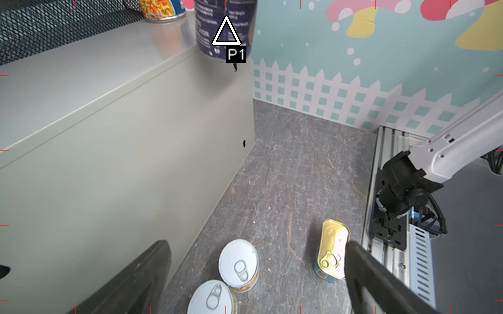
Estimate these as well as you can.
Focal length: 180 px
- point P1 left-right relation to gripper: Left
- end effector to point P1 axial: 0.178 m
